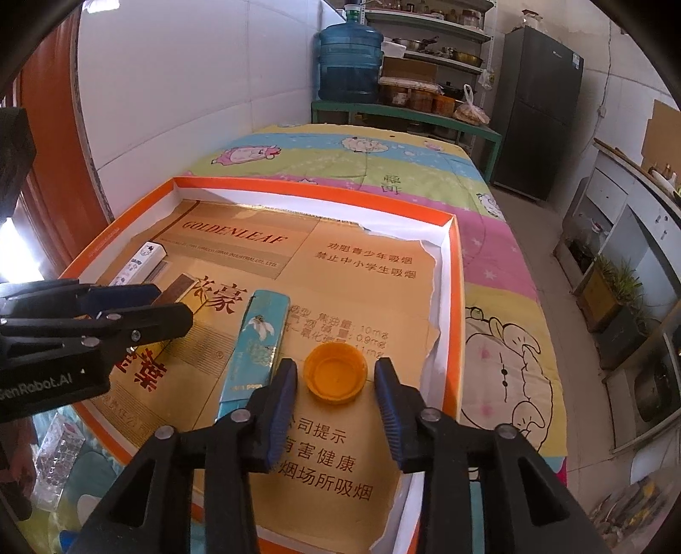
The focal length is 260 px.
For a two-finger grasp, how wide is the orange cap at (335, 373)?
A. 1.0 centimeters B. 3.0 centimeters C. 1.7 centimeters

B. 3.0 centimeters

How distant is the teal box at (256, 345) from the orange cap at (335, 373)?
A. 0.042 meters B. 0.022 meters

A. 0.042 meters

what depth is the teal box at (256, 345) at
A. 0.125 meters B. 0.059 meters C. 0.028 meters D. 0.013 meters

A. 0.125 meters

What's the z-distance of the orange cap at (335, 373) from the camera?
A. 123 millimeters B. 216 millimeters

A. 123 millimeters

